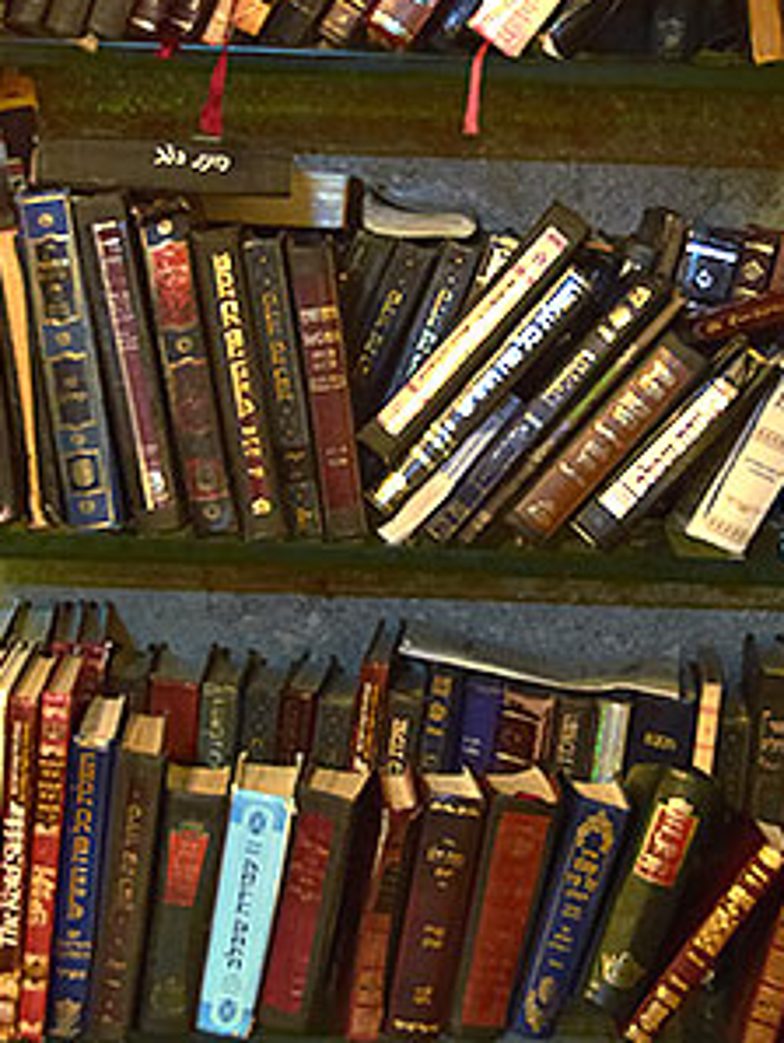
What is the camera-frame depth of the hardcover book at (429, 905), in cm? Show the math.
Edges: (458, 773), (417, 1037)
Actual size across the view ≈ 25.7 cm
Size in pixels = sqrt((458 - 417)^2 + (1037 - 773)^2) = 267 px
Focal length ≈ 2100 px
Distance = focal length * actual size / size in pixels = 2100 * 25.7 / 267 = 202.1 cm
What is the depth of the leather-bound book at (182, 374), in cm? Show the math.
Edges: (159, 216), (213, 535)
Actual size across the view ≈ 30.7 cm
Size in pixels = sqrt((213 - 159)^2 + (535 - 216)^2) = 324 px
Distance = focal length * actual size / size in pixels = 2100 * 30.7 / 324 = 199.0 cm
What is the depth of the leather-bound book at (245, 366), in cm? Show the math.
Edges: (212, 230), (267, 540)
Actual size across the view ≈ 30.0 cm
Size in pixels = sqrt((267 - 212)^2 + (540 - 230)^2) = 315 px
Distance = focal length * actual size / size in pixels = 2100 * 30.0 / 315 = 200.0 cm
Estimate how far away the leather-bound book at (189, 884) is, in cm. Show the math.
Edges: (201, 767), (167, 1035)
Actual size across the view ≈ 26.0 cm
Size in pixels = sqrt((201 - 167)^2 + (1035 - 767)^2) = 270 px
Distance = focal length * actual size / size in pixels = 2100 * 26.0 / 270 = 202.2 cm
